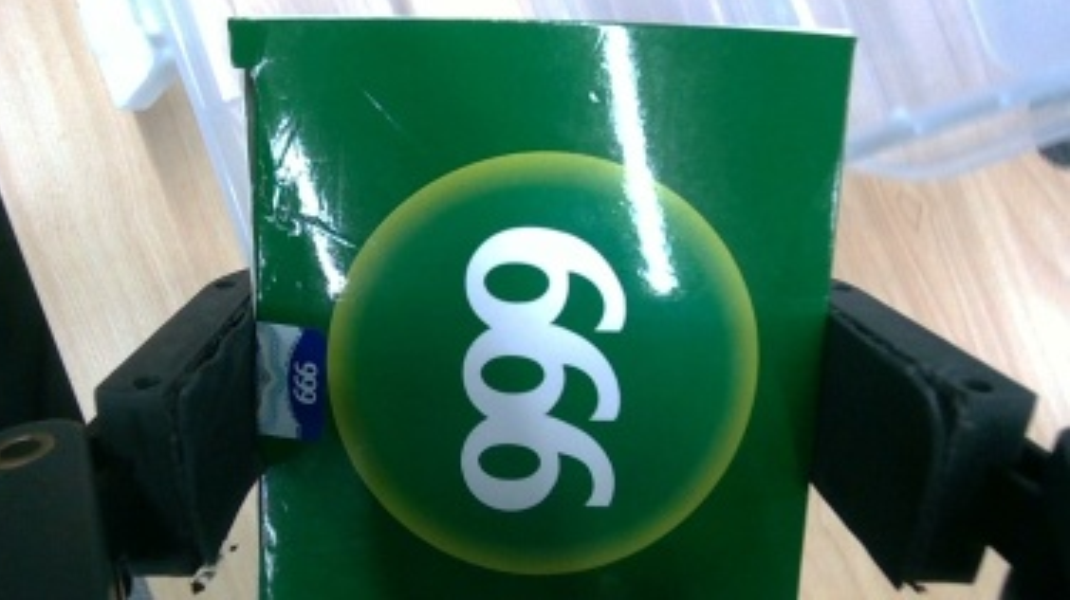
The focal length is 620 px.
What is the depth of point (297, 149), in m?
0.077
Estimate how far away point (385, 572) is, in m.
0.085
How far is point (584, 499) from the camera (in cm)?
8.2
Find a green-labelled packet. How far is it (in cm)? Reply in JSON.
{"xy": [547, 186], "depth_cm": 7.7}
